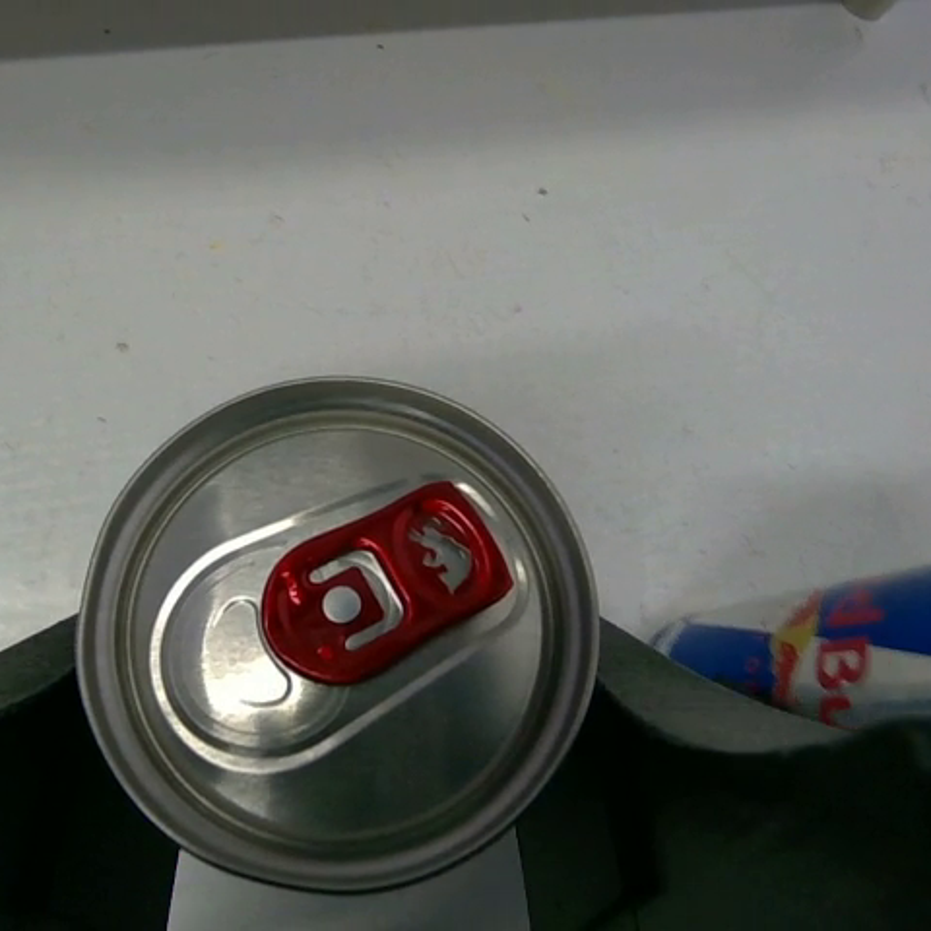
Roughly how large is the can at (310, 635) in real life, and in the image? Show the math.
True span ≈ 5.3 cm
Edges: (80, 635), (596, 635)
Span in the image = 596 - 80 = 516 px
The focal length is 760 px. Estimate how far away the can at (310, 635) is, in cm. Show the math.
Distance from the camera = focal length × true span / span in the image = 760 × 5.3 / 516 = 7.8 cm
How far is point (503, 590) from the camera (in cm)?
7.9
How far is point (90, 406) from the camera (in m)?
0.207
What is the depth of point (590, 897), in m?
0.078
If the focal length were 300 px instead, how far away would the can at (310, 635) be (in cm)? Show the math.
Distance from the camera = focal length × true span / span in the image = 300 × 5.3 / 516 = 3.1 cm
